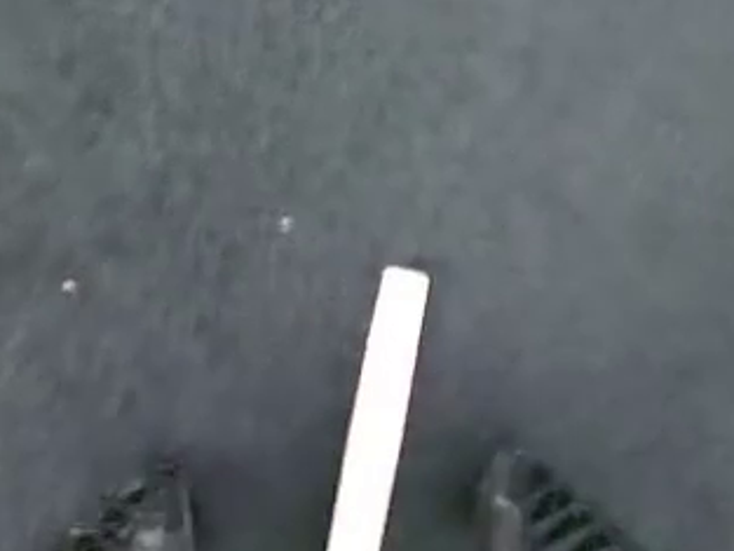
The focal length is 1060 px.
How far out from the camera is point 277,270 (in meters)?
0.107

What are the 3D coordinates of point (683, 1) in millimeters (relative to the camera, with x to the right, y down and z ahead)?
(30, -26, 106)

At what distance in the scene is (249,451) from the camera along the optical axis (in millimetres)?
112

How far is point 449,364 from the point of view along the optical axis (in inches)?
4.43

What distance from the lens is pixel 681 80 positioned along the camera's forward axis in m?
0.108

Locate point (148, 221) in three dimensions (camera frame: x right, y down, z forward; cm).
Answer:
(-2.1, -0.5, 10.4)

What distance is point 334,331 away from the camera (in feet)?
0.360

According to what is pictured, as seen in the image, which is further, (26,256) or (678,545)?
(678,545)

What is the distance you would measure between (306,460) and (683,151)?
4.9 centimetres

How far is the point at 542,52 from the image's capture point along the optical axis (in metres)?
0.106

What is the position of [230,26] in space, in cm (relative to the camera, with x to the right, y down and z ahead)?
(-1.3, -2.3, 10.0)

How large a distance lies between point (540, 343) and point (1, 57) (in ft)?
0.199

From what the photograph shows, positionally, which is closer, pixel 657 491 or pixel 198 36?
pixel 198 36

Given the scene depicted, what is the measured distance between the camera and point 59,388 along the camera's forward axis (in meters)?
0.107

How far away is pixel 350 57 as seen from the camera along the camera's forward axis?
4.05 inches

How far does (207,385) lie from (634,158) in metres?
0.048

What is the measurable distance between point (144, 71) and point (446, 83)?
2.9cm

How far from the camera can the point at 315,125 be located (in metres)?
0.104

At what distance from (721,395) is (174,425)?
0.059m

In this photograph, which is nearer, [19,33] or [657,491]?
[19,33]

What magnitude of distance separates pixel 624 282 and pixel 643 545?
0.031m
